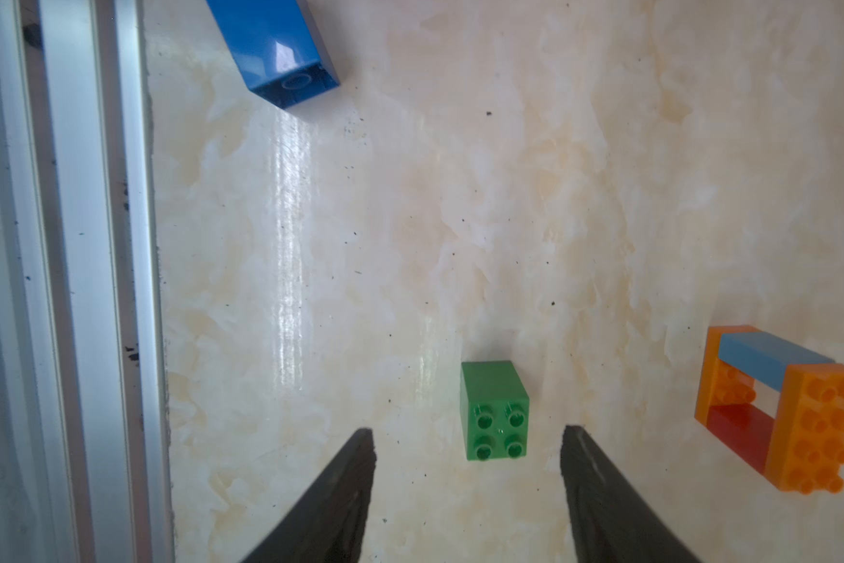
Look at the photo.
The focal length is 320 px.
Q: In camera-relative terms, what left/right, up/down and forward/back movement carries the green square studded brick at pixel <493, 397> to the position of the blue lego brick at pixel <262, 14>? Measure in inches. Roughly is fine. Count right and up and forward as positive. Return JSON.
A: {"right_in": -4, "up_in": 6, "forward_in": -2}
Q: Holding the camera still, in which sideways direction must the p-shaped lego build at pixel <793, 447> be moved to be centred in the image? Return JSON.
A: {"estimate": "left"}
